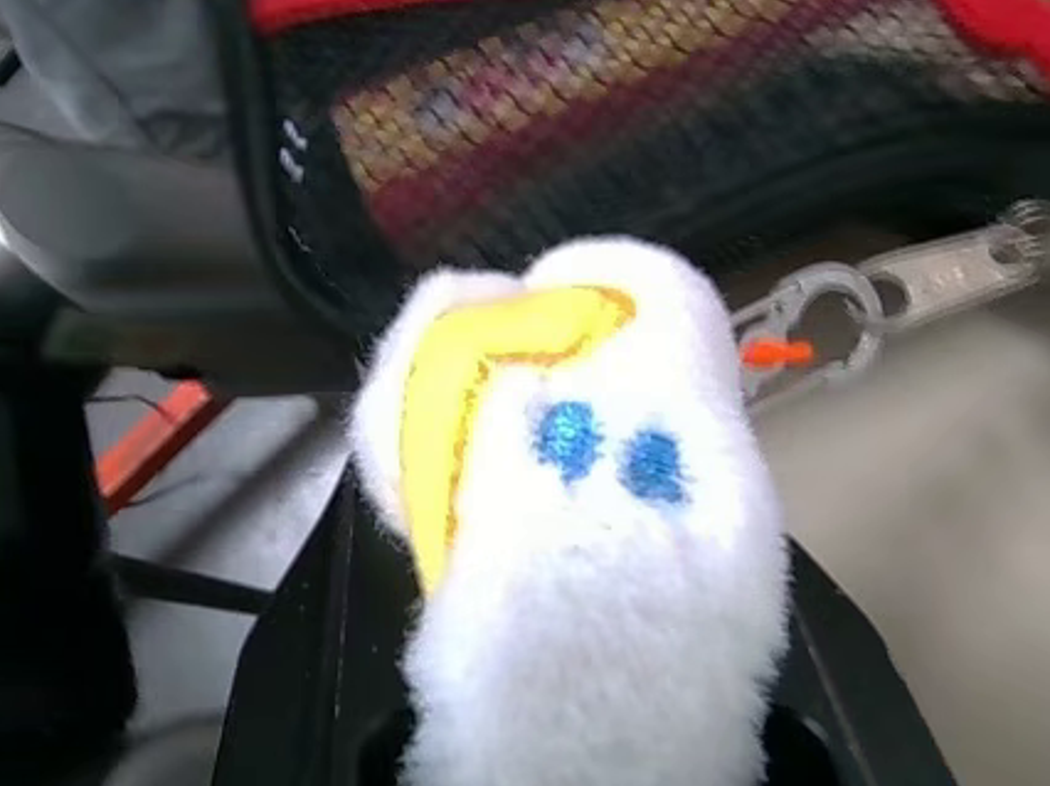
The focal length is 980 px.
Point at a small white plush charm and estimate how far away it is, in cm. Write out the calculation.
Location: (558, 449)
Endpoints: (426, 606), (787, 576)
Apparent size = sqrt((787 - 426)^2 + (606 - 576)^2) = 362 px
Real size: about 2.5 cm
Distance from the camera = focal length * real size / apparent size = 980 * 2.5 / 362 = 6.8 cm
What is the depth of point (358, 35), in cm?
15.4
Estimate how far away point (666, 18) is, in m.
0.15
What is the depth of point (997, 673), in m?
0.13
